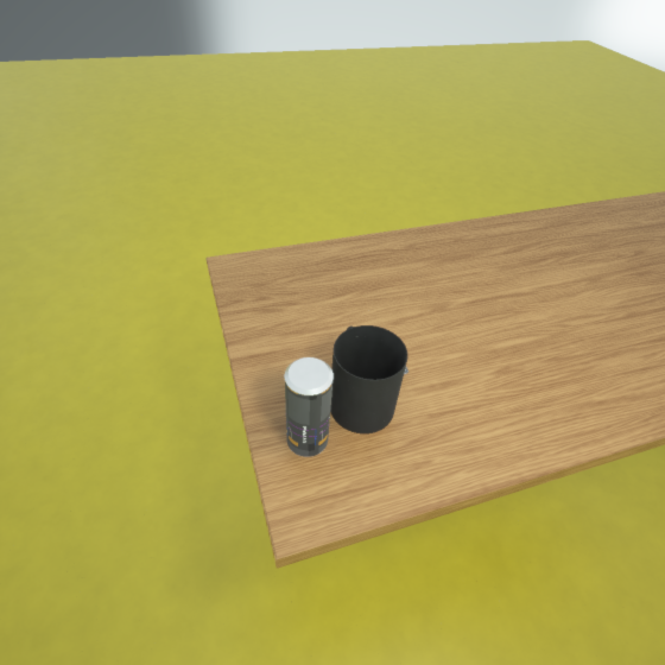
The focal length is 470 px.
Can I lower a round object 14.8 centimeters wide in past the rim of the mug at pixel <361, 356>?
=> No
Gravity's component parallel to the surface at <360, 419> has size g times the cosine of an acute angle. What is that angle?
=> About 0 deg
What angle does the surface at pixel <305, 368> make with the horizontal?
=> About 0 deg
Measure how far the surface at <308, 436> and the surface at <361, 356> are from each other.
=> About 14.4 centimeters
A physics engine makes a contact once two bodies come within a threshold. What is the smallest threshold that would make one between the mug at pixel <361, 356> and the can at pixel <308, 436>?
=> About 2.0 centimeters
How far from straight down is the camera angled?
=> About 45 deg
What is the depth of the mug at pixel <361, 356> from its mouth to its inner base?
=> About 10.4 centimeters
